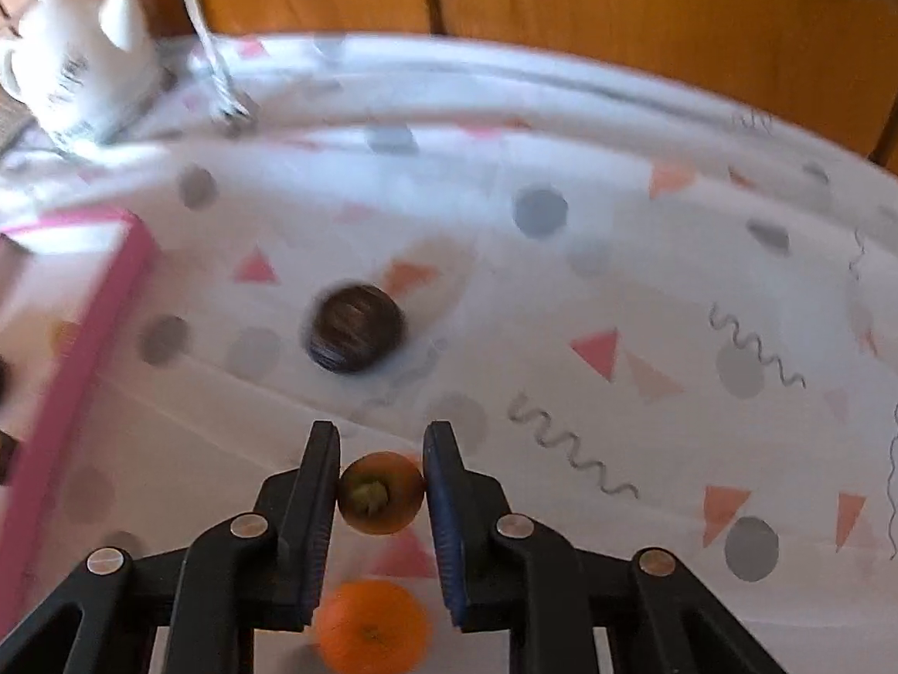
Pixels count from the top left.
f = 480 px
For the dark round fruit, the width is 4.5 cm.
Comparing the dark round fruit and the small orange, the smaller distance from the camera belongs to the small orange.
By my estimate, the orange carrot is 10.3 cm from the camera.
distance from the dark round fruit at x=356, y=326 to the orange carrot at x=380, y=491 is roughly 10.9 cm
